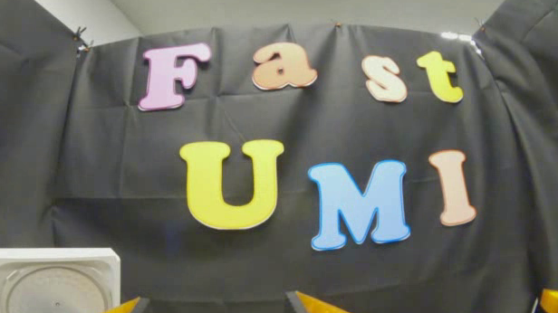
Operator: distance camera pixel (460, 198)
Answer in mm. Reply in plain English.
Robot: From the viewpoint of this photo, pixel (460, 198) is 951 millimetres away.
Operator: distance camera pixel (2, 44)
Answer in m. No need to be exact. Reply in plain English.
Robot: Pixel (2, 44) is at a depth of 0.62 metres.
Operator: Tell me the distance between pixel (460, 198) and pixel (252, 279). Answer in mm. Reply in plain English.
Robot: The actual distance between pixel (460, 198) and pixel (252, 279) is close to 843 millimetres.
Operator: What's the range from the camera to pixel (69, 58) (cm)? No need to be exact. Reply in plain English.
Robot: Pixel (69, 58) sits 104 centimetres from the camera.
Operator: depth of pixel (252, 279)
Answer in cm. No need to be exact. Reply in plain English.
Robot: The estimated depth of pixel (252, 279) from the camera is 85 centimetres.
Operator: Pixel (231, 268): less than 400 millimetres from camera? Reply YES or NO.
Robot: NO
